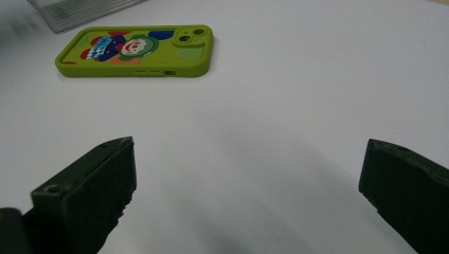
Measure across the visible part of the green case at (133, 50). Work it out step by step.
Actual size ≈ 15.3 cm
Endpoints: (63, 50), (211, 50)
Size in the image = 211 - 63 = 148 px
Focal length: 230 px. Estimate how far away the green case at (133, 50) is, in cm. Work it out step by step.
Depth = focal length · actual size / size in the image = 230 · 15.3 / 148 = 23.8 cm
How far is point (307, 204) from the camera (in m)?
0.139
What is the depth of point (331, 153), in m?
0.160
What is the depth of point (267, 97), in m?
0.197
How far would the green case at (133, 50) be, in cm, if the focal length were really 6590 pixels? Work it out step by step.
Depth = focal length · actual size / size in the image = 6590 · 15.3 / 148 = 681.3 cm
